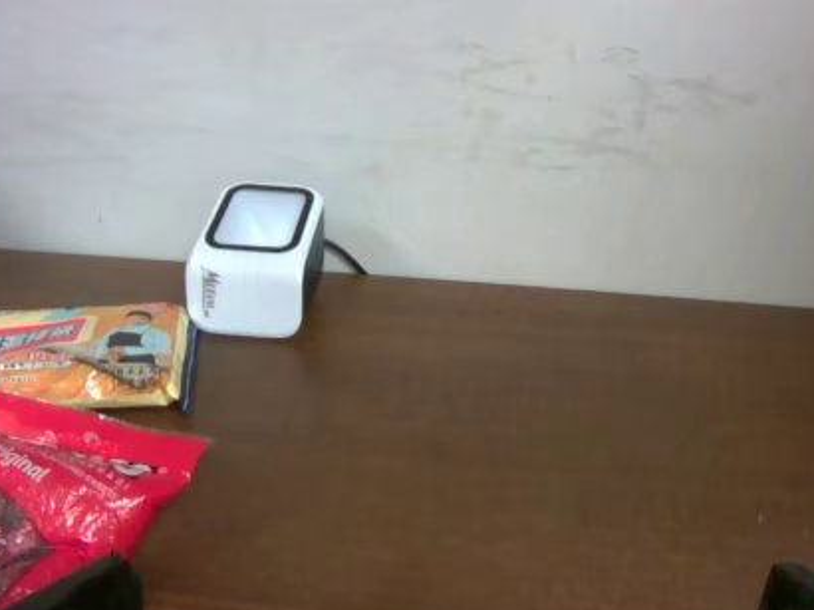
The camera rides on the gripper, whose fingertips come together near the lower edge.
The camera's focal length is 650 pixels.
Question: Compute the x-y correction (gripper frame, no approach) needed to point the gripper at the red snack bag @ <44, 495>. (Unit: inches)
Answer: Move the gripper 7.0 in to the left and 4.0 in down.

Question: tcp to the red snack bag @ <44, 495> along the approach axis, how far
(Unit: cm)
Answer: Still 15.6 cm.

